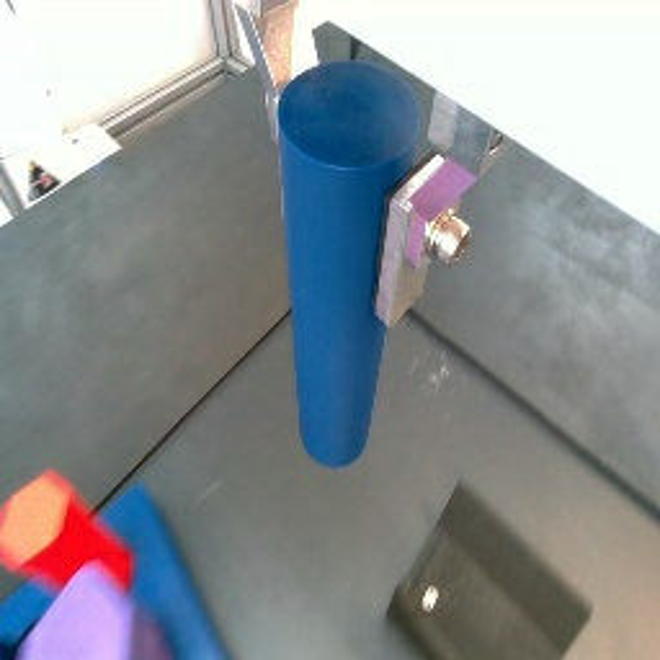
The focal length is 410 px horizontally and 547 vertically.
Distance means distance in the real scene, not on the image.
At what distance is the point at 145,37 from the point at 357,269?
0.872 metres

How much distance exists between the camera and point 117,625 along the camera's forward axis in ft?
0.699

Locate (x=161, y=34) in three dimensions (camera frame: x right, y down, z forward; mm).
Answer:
(-329, -457, 816)

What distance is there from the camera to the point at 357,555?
37.2cm

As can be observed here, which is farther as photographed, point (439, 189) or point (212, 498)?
point (212, 498)

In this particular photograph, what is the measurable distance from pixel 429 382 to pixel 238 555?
0.245 metres

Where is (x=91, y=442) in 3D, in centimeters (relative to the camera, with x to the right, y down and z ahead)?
(-22.4, 8.0, 39.0)

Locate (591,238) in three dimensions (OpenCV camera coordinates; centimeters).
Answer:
(27.2, -7.2, 40.3)

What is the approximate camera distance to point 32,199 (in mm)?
464

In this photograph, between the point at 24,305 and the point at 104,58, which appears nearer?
the point at 24,305

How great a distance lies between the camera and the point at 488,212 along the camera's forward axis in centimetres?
45.5

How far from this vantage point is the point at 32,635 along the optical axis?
0.213m

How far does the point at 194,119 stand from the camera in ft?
1.456

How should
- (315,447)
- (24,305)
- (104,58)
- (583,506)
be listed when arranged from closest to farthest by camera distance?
(315,447), (24,305), (583,506), (104,58)

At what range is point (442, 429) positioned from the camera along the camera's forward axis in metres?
0.431

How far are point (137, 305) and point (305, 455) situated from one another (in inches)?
8.17

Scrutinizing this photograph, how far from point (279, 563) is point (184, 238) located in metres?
0.269

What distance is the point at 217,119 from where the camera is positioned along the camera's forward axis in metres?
0.457

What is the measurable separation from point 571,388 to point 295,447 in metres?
0.288

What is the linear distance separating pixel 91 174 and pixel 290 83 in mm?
348

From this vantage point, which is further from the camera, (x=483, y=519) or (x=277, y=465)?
(x=277, y=465)

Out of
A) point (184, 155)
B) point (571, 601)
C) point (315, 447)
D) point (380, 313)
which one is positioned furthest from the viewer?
point (184, 155)

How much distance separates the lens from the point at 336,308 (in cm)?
14.3
